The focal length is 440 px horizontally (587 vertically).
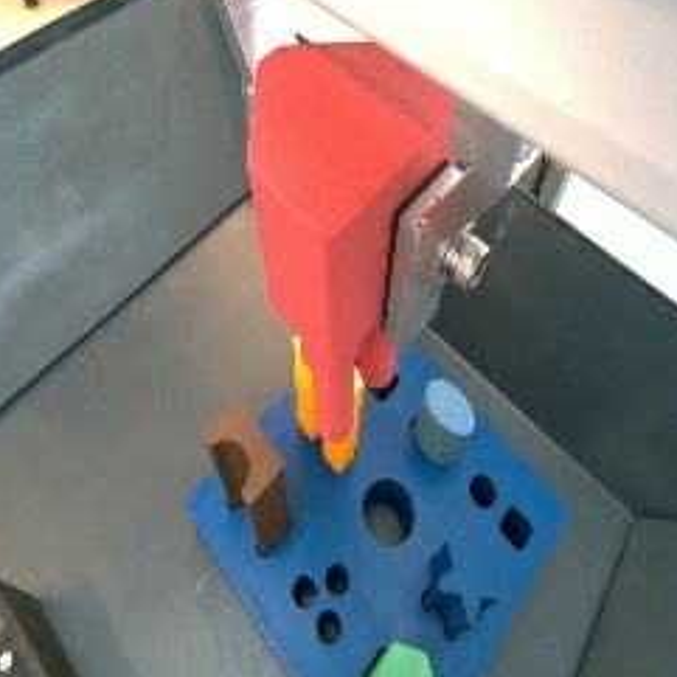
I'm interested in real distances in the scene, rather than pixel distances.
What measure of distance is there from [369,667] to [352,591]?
1.59 inches

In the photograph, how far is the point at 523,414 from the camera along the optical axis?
459 mm

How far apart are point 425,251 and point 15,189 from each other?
0.490 m

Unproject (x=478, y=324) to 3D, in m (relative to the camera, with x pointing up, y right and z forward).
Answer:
(0.011, 0.144, 0.455)

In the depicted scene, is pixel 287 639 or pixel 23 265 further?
pixel 23 265

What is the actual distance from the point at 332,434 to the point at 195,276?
39.6 centimetres

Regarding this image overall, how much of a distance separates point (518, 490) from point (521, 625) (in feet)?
0.287

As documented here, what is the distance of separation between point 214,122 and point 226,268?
145 millimetres

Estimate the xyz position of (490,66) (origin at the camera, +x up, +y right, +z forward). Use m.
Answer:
(0.031, 0.023, 0.067)

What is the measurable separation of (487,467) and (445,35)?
35.2 cm

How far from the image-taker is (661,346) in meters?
0.349

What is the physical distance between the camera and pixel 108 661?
1.142 ft

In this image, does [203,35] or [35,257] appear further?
[203,35]

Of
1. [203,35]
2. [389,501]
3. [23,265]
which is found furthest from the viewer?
[203,35]

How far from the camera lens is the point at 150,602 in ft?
1.210

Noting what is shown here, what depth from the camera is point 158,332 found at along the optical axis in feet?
1.582

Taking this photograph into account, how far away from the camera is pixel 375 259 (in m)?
0.115

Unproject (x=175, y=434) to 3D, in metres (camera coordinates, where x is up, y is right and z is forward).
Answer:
(-0.072, -0.164, 0.433)

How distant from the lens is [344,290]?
112mm

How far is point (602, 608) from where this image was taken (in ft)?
1.262

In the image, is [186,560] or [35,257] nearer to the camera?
[186,560]

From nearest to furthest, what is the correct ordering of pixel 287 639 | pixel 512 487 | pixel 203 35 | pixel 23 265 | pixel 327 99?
pixel 327 99 < pixel 287 639 < pixel 512 487 < pixel 23 265 < pixel 203 35

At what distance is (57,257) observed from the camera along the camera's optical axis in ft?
1.499
